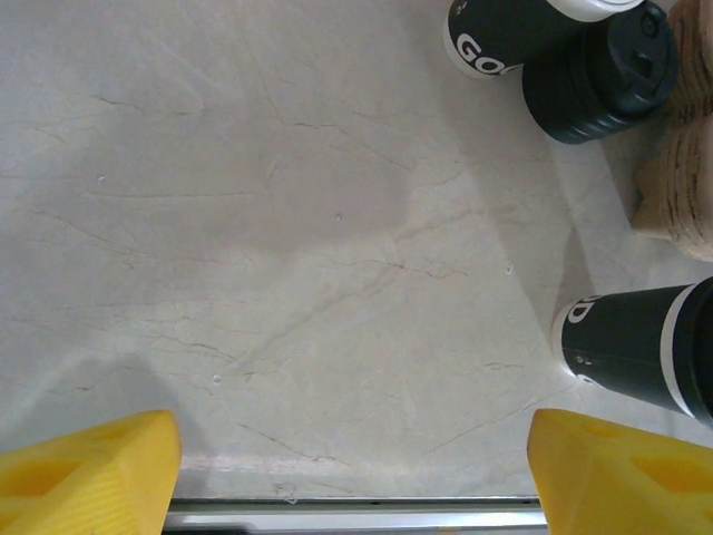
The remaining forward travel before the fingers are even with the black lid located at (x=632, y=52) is 25 cm.
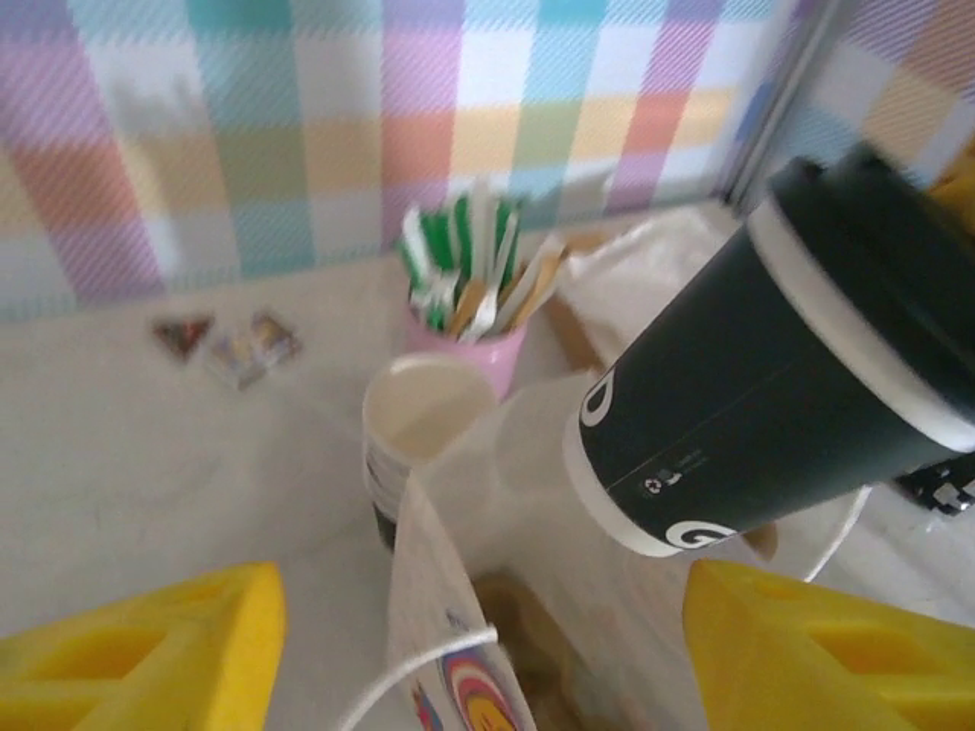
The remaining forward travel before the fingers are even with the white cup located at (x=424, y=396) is 31 cm.
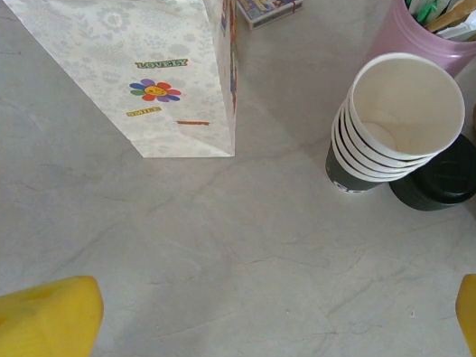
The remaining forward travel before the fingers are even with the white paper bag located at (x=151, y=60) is 18 cm.
